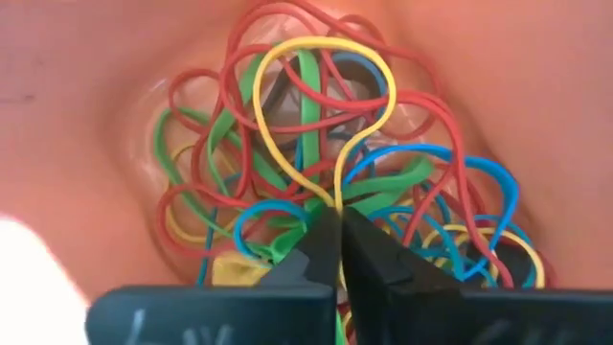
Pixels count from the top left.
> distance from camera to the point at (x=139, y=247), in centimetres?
Roughly 12.5 cm.
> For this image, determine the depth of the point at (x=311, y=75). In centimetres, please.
It's roughly 10.7 cm from the lens.
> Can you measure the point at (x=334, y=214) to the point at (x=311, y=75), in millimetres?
About 48 mm apart.
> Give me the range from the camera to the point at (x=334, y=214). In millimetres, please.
About 97 mm.
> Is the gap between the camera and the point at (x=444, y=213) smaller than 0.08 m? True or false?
False
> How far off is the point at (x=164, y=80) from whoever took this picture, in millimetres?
About 113 mm from the camera.
